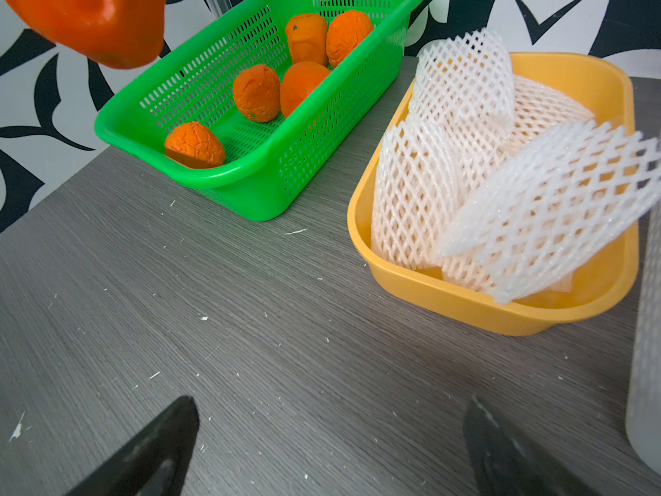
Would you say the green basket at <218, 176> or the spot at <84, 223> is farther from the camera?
That would be the spot at <84, 223>.
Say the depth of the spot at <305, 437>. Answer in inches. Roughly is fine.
Maybe 8 inches.
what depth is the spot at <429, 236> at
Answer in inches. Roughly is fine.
7 inches or so.
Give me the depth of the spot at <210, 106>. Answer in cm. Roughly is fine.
About 41 centimeters from the camera.
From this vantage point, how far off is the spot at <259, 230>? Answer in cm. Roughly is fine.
About 31 centimeters.
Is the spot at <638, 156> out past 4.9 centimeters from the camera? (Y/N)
Y
